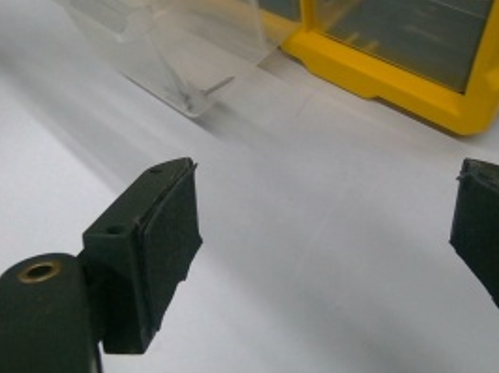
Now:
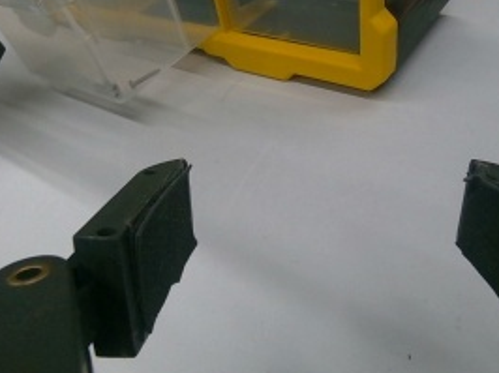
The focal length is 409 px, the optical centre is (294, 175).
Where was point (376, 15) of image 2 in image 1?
[493, 69]
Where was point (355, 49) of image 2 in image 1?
[457, 88]
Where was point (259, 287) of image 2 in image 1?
[330, 368]
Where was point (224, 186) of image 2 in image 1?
[297, 233]
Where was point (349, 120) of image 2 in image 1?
[436, 168]
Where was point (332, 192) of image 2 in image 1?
[411, 262]
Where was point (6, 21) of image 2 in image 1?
[78, 12]
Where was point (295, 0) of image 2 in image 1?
[395, 21]
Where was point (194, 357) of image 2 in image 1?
out of view
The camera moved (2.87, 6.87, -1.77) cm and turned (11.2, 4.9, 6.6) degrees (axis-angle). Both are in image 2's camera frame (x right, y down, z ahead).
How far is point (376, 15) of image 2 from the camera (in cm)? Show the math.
Match in image 1: (493, 69)
Lens distortion: small
Without the rotation = (493, 69) rotated by (-11.2, -4.9, -6.6) degrees = (437, 135)
Parallax in y = 135 - 15 = 120 px
Pixels from centre = 135 - 175 = -40 px
Depth = (focal length * move down - pixels from centre * move ahead) / parallax = (409 * 6.87 - (-40) * (-1.77)) / 120 = (2809.83 - 70.8) / 120 = 2739.03 / 120 = 22.8 cm
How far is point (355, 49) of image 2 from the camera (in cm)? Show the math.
Match in image 1: (457, 88)
Lens distortion: small
Without the rotation = (457, 88) rotated by (-11.2, -4.9, -6.6) degrees = (408, 155)
Parallax in y = 155 - 49 = 106 px
Pixels from centre = 155 - 175 = -20 px
Depth = (focal length * move down - pixels from centre * move ahead) / parallax = (409 * 6.87 - (-20) * (-1.77)) / 106 = (2809.83 - 35.4) / 106 = 2774.43 / 106 = 26.2 cm
